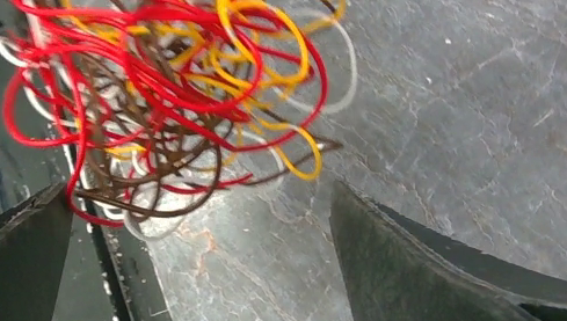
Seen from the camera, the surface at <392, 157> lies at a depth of 299mm.
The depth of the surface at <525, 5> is 306mm.
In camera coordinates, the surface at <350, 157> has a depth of 303mm.
